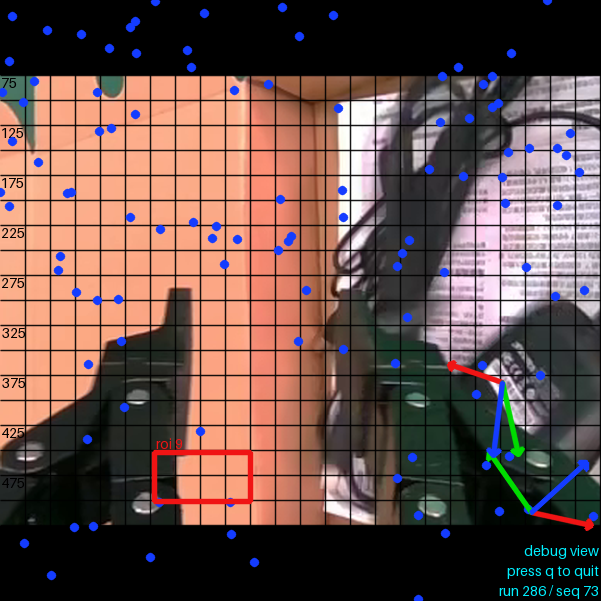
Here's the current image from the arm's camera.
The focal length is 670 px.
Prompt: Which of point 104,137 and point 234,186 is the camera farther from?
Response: Point 104,137

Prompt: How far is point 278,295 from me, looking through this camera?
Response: 0.320 m

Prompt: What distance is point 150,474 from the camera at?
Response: 0.099 m

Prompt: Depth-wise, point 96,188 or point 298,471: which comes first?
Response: Point 298,471

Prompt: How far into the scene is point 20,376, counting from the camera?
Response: 0.418 m

